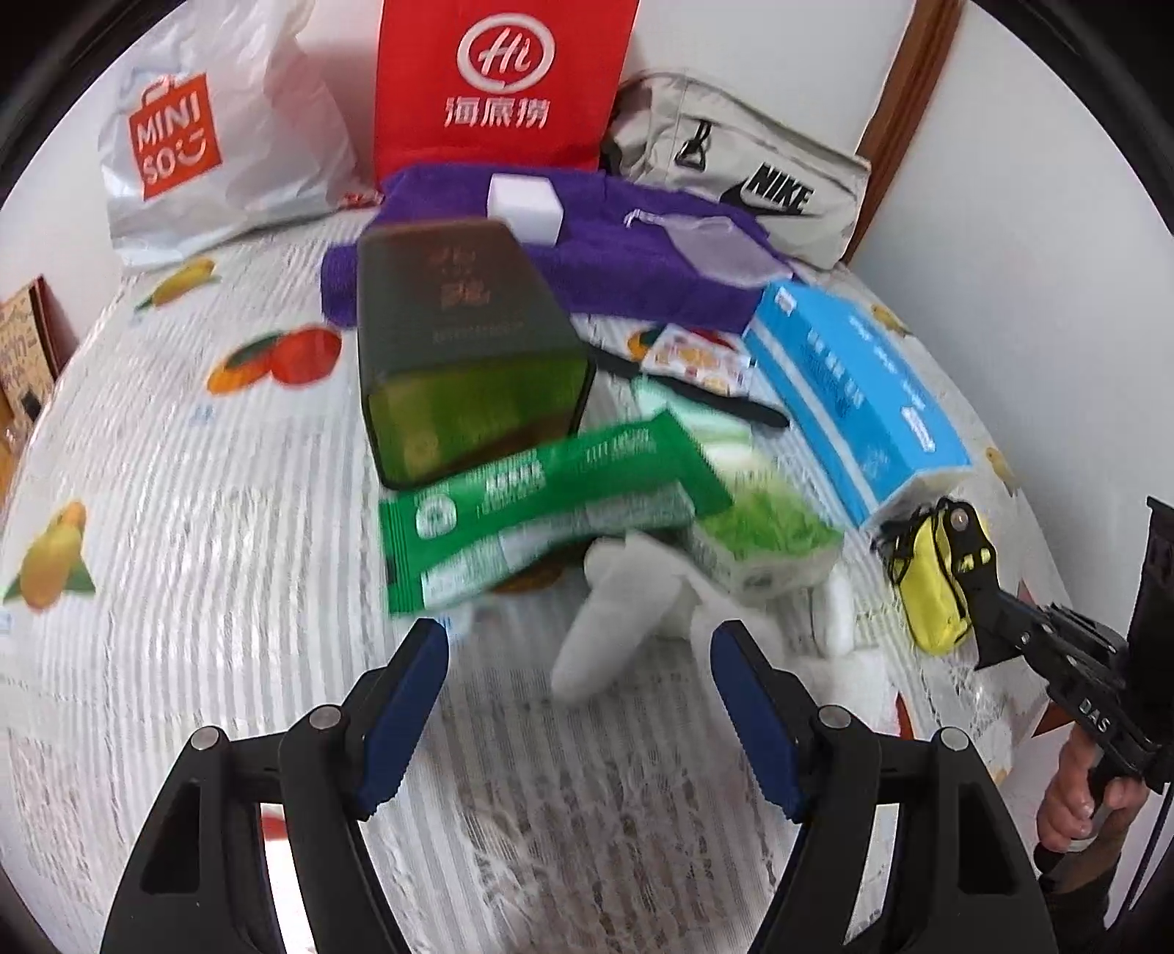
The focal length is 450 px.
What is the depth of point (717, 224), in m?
0.352
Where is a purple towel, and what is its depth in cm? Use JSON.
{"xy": [605, 266], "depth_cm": 23.5}
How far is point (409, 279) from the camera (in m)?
0.149
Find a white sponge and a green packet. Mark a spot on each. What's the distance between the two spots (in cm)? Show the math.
White sponge: at (527, 203), depth ≈ 27.3 cm
Green packet: at (462, 534), depth ≈ 15.7 cm
Difference across the image ≈ 23.3 cm
Depth difference = 27.3 - 15.7 = 11.6 cm
Distance = √(difference across the image² + depth difference²) = √(23.3² + 11.6²) = 26.0 cm
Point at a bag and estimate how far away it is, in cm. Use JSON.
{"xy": [682, 133], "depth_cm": 33.7}
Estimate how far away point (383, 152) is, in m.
0.291
